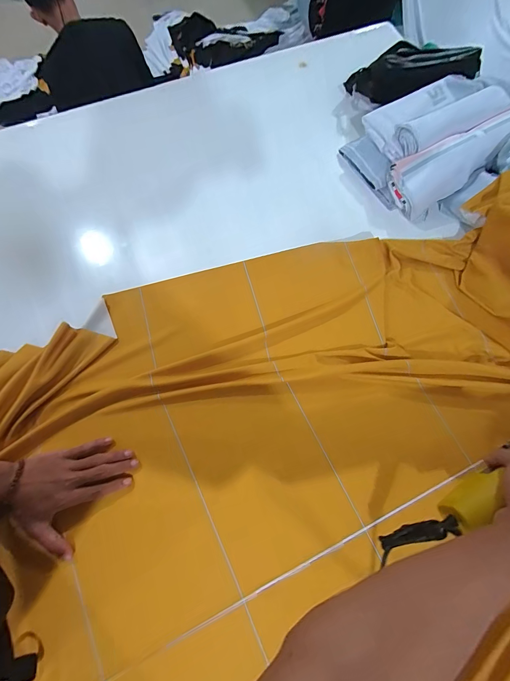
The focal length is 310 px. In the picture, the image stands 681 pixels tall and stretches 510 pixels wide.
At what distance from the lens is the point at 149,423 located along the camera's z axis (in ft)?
1.651

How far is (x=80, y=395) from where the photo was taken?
50.8cm

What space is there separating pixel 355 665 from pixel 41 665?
0.456 metres

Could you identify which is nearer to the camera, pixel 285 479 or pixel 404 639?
pixel 404 639

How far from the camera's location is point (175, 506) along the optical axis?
1.529 feet

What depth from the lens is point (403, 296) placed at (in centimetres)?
57.3

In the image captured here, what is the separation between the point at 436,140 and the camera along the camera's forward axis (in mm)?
578

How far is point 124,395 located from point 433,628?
463 millimetres

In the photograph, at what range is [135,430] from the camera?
502 mm

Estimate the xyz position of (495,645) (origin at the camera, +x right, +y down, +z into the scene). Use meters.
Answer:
(0.316, 0.401, 0.410)

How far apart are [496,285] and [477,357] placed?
13.6 centimetres

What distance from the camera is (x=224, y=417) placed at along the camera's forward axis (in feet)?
1.677

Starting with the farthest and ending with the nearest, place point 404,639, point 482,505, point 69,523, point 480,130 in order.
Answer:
point 480,130, point 69,523, point 482,505, point 404,639

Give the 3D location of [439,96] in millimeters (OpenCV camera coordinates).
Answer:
(362, -480, 613)

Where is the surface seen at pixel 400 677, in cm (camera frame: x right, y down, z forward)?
(10.9, 25.2, 23.3)

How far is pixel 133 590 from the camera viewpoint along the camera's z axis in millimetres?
440

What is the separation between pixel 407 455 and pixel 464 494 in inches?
3.81

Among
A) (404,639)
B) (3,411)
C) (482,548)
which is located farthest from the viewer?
(3,411)

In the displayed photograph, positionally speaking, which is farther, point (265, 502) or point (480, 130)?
point (480, 130)

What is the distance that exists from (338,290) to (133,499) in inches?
18.88

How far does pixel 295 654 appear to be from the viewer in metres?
0.240

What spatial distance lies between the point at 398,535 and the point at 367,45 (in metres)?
1.031
